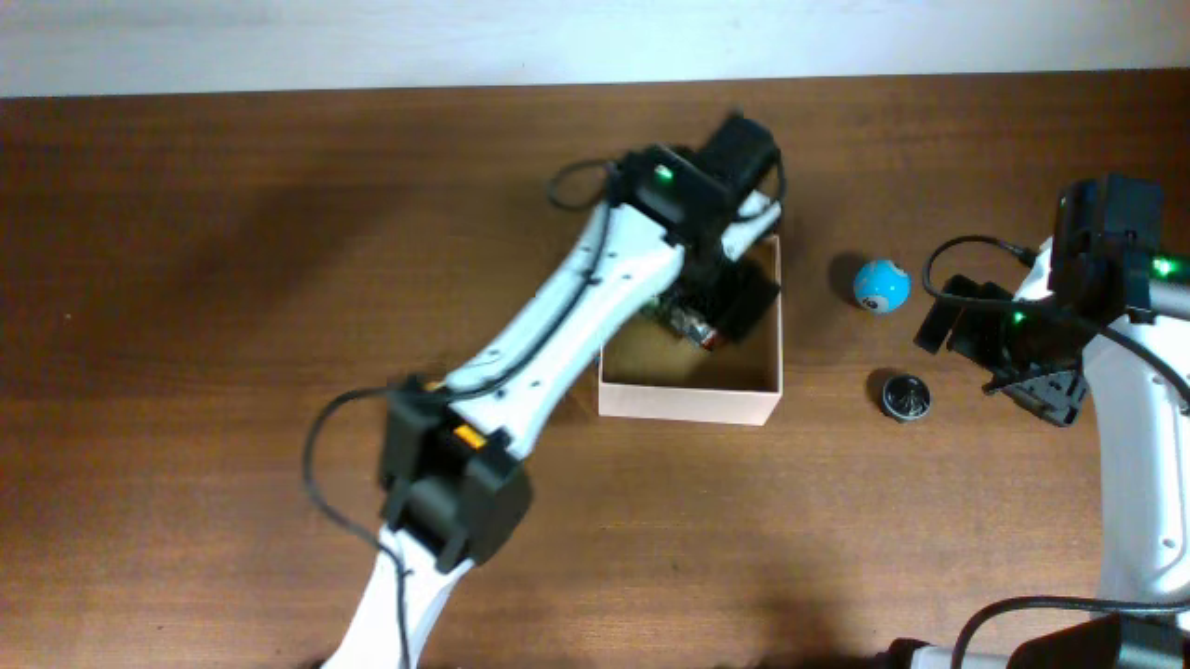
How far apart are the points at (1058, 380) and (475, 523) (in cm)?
47.2
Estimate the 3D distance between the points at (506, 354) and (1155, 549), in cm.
36.4
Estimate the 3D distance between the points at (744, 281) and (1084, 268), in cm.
27.4
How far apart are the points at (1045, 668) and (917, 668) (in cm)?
23.3
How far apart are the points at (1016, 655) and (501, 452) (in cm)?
31.9
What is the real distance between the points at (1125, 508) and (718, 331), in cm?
34.8
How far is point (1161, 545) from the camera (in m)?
0.423
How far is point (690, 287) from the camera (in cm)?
70.5
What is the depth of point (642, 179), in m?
0.575
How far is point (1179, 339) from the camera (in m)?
0.479
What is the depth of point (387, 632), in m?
0.618
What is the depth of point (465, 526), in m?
0.539
